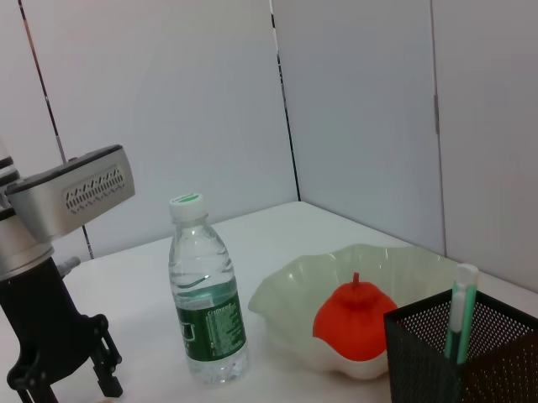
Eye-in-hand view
From end to end, how long is the upright bottle at [205, 295]?
Answer:
17.9 cm
Tell me if the upright bottle at [205, 295] is wider than 2 cm. Answer yes or no.
Answer:
Yes
Compute the depth of the upright bottle at [205, 295] in camera coordinates.
Answer:
45.3 cm
